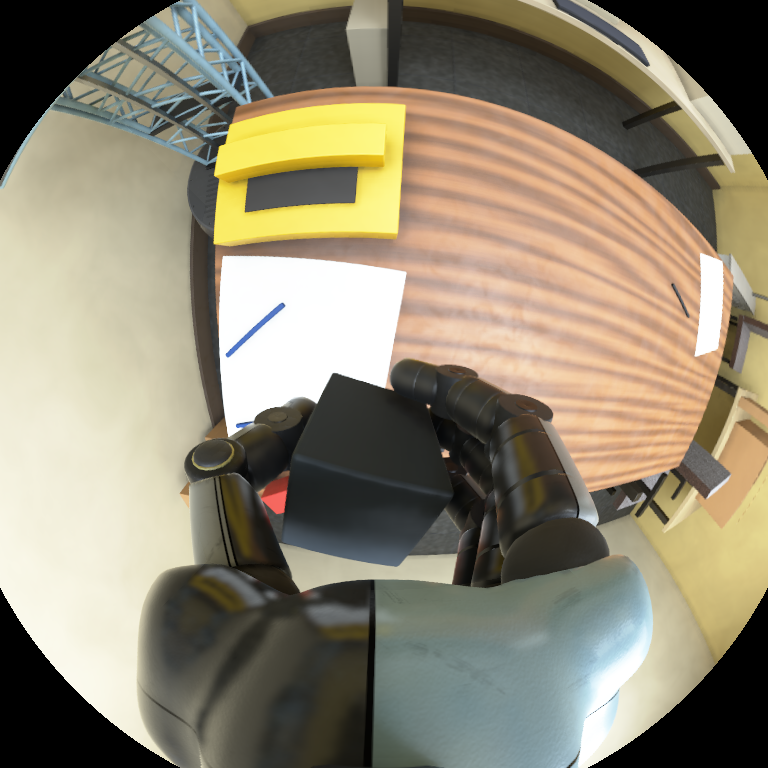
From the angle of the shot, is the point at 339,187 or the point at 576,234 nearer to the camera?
the point at 339,187

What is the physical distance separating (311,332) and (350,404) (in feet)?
0.833

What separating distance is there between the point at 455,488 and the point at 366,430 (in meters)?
0.064

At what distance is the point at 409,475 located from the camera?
9.0 centimetres

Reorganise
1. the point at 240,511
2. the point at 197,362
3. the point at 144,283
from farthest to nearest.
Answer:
the point at 197,362
the point at 144,283
the point at 240,511

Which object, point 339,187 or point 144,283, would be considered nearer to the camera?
point 339,187

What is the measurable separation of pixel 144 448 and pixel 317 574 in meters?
1.554

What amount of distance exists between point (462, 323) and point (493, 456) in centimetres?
29.7

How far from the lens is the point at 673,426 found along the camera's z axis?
42.6 cm

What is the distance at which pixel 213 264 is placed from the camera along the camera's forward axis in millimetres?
1001

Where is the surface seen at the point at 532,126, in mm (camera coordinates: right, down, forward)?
(228, -396, 213)

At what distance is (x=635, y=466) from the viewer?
0.473m

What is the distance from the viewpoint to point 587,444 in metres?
0.431

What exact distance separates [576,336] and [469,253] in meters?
0.227

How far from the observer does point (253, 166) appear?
193 millimetres

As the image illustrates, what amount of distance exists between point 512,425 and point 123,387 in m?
1.095

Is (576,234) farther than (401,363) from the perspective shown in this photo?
Yes

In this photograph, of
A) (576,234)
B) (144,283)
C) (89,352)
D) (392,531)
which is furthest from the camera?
(144,283)

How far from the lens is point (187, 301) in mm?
927

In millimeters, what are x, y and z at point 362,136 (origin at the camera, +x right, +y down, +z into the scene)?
(-22, -255, 184)

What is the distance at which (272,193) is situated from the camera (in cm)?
23.4

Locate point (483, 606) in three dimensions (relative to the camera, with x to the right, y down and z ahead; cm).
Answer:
(1.3, 2.9, 2.4)

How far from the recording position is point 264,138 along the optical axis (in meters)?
0.177
